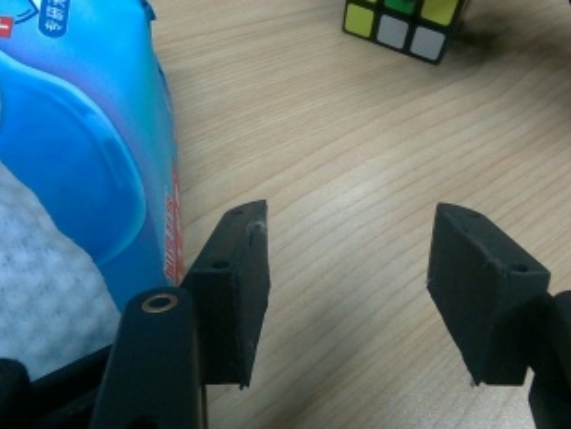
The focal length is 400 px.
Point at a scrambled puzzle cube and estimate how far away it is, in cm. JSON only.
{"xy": [411, 24], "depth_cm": 19.7}
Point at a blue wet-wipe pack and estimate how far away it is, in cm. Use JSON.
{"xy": [43, 78], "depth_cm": 9.2}
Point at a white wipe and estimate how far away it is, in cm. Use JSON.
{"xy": [19, 306], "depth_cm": 7.0}
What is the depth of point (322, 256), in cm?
14.5
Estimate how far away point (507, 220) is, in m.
0.159
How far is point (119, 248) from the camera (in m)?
0.092
